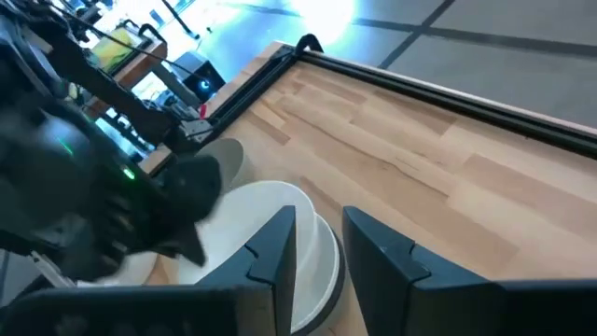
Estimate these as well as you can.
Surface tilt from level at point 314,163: 0°
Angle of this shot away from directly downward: 46°
